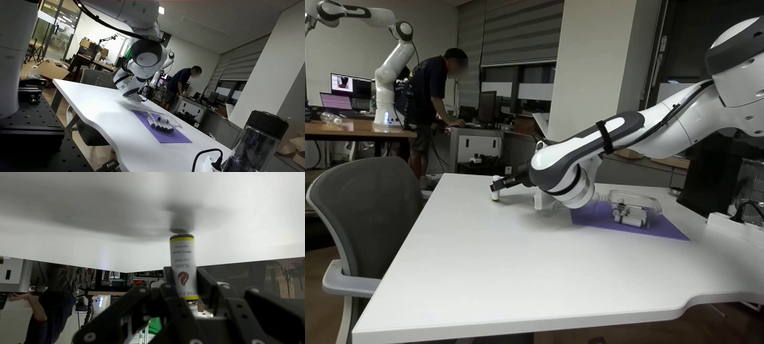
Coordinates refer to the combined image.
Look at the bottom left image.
Operator: What distance is the upright bottle at (183, 258) from the camera at?
A: 12.9 in
B: 6.1 in
Robot: B
Operator: I'm checking: pixel (39, 266) further than 30 in from the camera?
A: Yes
B: No
Robot: A
Operator: Find out if pixel (273, 205) is farther than 2 in from the camera
A: Yes
B: No
Robot: A
Operator: What's the range from the camera to pixel (296, 250)?
A: 20.2 in
B: 9.3 in
C: 44.2 in
D: 96.5 in
Robot: B
Operator: Figure out the depth difference between pixel (113, 222) and the closer pixel (262, 200)
A: 1.0 in
B: 1.6 in
Robot: B
